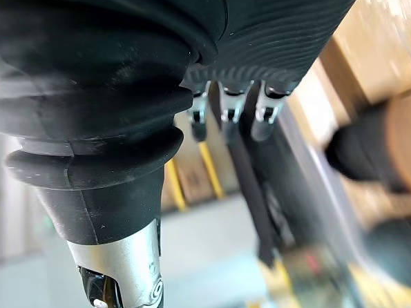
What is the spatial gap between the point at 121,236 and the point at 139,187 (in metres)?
0.018

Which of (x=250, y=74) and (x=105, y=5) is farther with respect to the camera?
(x=250, y=74)

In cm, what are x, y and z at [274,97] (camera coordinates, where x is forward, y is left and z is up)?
(14.2, -4.7, 3.8)

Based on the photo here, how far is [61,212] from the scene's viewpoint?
0.061 metres

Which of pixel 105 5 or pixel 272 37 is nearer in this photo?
pixel 105 5

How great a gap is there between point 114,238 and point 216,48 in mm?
68

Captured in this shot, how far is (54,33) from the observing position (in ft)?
0.133

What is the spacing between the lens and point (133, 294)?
0.075 meters

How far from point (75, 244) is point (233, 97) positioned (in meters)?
0.131

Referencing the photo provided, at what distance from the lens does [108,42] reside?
0.044 m

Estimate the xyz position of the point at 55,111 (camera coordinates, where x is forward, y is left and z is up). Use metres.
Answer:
(0.046, 0.033, 0.009)

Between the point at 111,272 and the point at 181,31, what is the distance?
0.253 ft

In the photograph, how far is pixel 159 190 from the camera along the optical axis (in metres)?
0.074

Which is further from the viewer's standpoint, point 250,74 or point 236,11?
point 250,74

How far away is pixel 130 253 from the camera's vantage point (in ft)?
0.232

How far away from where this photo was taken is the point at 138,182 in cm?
6.3

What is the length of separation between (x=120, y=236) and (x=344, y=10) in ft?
0.321

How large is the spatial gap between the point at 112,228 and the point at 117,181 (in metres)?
0.019

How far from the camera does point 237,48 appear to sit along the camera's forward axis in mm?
68

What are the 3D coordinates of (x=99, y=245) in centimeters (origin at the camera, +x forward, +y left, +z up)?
(6.6, 3.4, -3.0)

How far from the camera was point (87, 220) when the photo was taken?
6.2 cm
